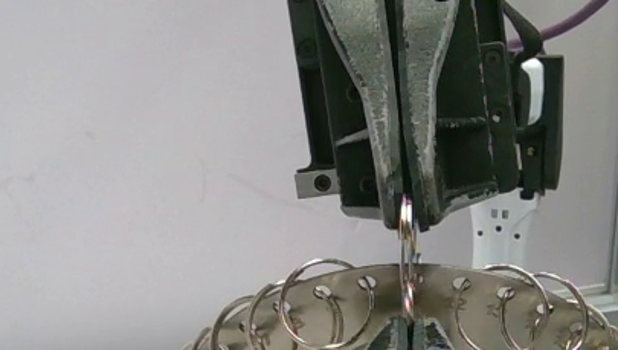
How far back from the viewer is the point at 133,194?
849 millimetres

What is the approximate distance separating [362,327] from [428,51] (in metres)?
0.075

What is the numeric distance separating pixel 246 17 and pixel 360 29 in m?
0.586

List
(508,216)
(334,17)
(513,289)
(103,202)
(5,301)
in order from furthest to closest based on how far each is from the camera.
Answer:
(5,301) > (103,202) > (508,216) > (334,17) > (513,289)

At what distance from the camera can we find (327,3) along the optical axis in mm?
200

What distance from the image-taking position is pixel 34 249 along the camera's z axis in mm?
884

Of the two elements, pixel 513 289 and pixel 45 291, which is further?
pixel 45 291

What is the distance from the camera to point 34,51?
0.779 meters

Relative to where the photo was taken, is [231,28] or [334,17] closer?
[334,17]

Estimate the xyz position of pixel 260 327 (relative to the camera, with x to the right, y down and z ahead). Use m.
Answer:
(-0.012, 0.038, 0.164)

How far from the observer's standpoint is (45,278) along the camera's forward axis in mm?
902

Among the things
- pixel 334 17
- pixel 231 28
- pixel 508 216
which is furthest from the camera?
pixel 231 28

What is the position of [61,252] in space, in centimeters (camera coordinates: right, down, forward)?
(-30.5, 10.1, 88.5)

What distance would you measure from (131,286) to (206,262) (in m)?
0.105

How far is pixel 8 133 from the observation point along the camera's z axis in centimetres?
82.1

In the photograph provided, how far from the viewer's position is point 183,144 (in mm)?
818

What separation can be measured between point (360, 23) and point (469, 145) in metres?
0.054

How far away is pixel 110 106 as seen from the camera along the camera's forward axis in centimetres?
80.2

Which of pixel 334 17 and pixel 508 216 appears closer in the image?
pixel 334 17

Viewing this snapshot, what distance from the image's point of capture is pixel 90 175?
2.750 feet

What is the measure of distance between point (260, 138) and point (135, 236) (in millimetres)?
208

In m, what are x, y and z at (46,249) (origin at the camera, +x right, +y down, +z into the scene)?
(-0.322, 0.096, 0.884)

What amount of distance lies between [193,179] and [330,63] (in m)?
0.635
